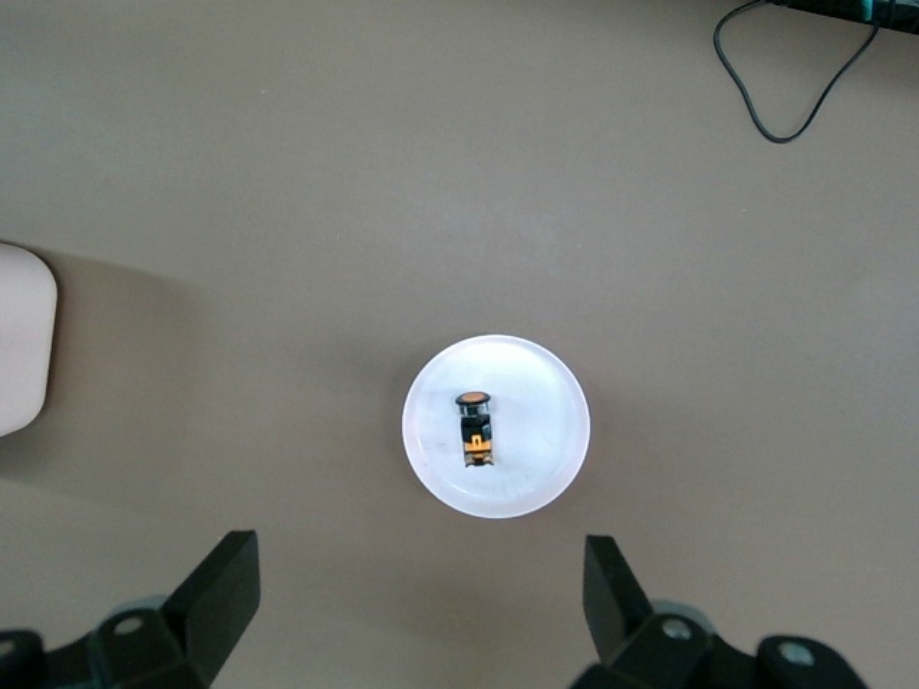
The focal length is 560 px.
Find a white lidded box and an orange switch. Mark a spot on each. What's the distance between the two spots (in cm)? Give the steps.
White lidded box: pixel (23, 338), depth ~ 53.6 cm
Orange switch: pixel (473, 424), depth ~ 53.3 cm
Offset across the image ~ 44.6 cm
Depth offset = 53.6 - 53.3 = 0.3 cm
Straight-line distance = sqrt(offset across the image**2 + depth offset**2) = sqrt(44.6**2 + 0.3**2) = 44.6 cm
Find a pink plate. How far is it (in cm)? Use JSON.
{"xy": [546, 461], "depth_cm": 56.3}
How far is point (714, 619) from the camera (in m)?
0.570
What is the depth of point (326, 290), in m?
0.566
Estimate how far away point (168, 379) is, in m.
0.586
